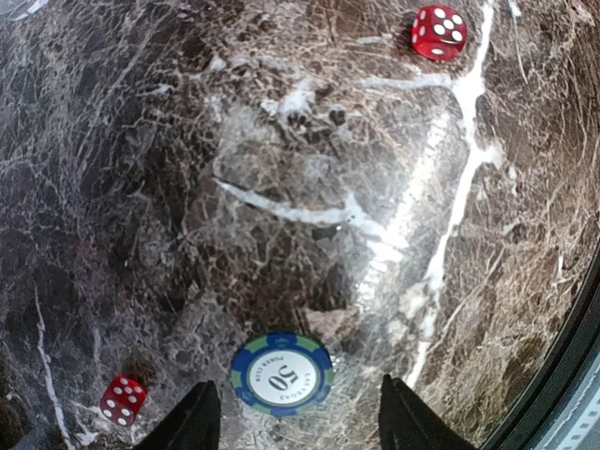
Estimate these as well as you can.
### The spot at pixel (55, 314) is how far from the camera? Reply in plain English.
The spot at pixel (55, 314) lies at roughly 11.1 cm from the camera.

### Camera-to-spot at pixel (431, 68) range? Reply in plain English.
Looking through the camera, the spot at pixel (431, 68) is about 10.3 cm away.

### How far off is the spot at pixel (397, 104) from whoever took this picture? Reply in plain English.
The distance from the camera to the spot at pixel (397, 104) is 10.5 cm.

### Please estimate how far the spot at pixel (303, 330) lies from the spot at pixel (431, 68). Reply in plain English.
The real-world distance between the spot at pixel (303, 330) and the spot at pixel (431, 68) is approximately 10.9 cm.

